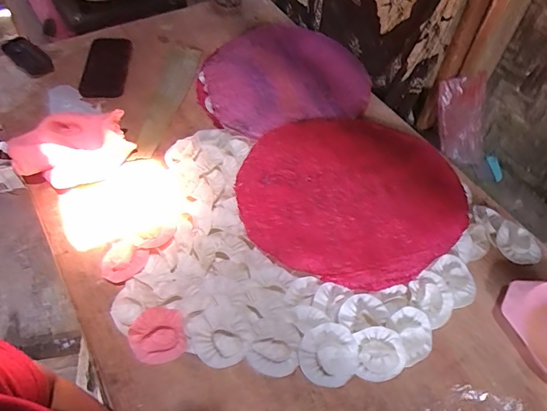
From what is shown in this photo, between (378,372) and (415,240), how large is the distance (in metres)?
0.182

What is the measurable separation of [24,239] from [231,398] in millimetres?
1468

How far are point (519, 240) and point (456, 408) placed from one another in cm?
27.2

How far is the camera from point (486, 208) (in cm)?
63.3

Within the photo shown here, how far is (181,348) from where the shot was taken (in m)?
0.498

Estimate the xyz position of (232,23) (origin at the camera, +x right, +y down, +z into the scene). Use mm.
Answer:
(-93, -410, 901)

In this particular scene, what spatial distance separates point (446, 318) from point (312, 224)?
8.57 inches

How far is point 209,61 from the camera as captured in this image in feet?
2.672

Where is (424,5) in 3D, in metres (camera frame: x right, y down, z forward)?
(0.251, -0.332, 0.665)

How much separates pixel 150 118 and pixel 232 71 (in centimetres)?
17.9

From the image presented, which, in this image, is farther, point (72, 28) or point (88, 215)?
point (72, 28)

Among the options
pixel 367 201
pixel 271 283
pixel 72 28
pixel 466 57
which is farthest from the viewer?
pixel 72 28

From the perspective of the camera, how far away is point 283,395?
18.78 inches

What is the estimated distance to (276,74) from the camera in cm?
72.1

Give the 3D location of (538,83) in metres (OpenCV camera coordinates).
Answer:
(0.471, -0.216, 0.709)

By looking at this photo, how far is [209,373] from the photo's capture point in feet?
1.598

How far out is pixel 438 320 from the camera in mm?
534

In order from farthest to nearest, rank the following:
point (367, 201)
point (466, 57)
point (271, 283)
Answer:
1. point (466, 57)
2. point (367, 201)
3. point (271, 283)

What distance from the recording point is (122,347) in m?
0.500

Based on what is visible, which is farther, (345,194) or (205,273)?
(345,194)

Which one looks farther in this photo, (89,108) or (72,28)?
(72,28)

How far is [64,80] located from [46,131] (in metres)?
0.219

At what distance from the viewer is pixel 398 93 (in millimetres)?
764
